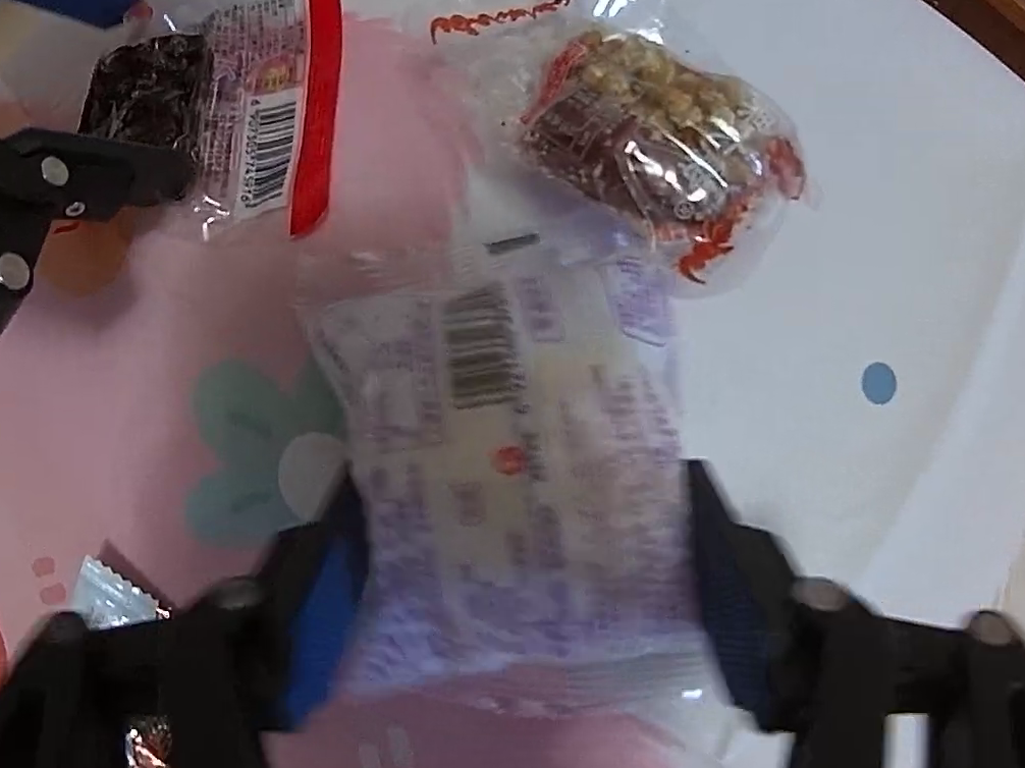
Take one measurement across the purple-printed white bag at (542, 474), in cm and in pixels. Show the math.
Actual size: about 5.1 cm
Edge pixels: (361, 494), (680, 460)
Size in the image = sqrt((680 - 361)^2 + (494 - 460)^2) = 321 px
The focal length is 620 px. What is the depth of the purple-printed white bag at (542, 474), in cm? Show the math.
Depth = focal length * actual size / size in the image = 620 * 5.1 / 321 = 9.9 cm
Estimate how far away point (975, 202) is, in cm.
14.5
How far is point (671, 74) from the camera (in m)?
0.12
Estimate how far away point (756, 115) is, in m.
0.12
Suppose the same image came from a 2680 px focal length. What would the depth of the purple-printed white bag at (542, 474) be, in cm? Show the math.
Depth = focal length * actual size / size in the image = 2680 * 5.1 / 321 = 42.6 cm
